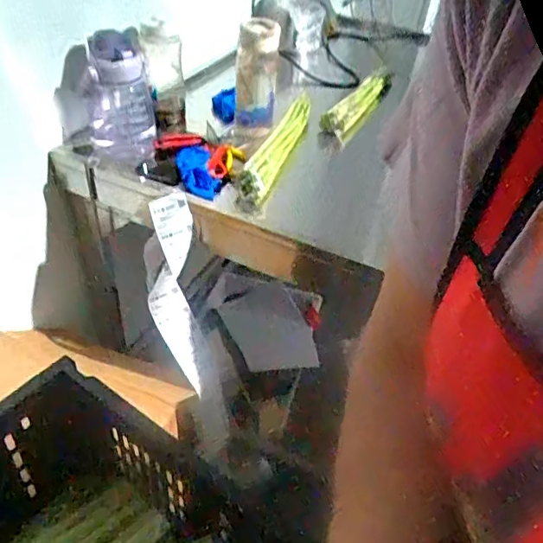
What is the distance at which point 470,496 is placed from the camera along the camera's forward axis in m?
0.27

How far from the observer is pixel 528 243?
227mm

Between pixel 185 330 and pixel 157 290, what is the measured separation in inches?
3.25

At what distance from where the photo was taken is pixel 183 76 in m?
1.12

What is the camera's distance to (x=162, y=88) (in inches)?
39.47

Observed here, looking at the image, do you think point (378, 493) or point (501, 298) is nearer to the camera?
point (501, 298)

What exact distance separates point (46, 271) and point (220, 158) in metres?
0.44

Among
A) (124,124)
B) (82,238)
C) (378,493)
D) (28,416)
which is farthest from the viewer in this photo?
(82,238)

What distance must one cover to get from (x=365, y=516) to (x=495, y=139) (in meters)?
0.30

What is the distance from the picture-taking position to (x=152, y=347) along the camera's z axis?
146.1 cm

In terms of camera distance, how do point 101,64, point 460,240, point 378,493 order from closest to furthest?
point 460,240 → point 378,493 → point 101,64

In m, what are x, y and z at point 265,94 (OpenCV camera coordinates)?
(-0.011, -0.338, 1.013)

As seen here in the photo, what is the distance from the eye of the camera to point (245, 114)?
39.56 inches

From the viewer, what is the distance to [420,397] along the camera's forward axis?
1.395 ft

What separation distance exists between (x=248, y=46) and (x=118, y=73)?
0.859 ft

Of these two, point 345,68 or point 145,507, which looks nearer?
point 145,507

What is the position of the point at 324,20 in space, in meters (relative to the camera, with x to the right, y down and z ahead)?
(0.145, -0.683, 1.442)

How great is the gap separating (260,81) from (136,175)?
0.30 m

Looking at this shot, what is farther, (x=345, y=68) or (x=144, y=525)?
(x=345, y=68)

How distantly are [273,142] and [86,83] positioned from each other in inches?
12.46

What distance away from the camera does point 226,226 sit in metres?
0.85

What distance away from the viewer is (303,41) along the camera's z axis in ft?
4.47

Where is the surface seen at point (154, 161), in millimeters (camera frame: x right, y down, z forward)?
(-213, -201, 965)
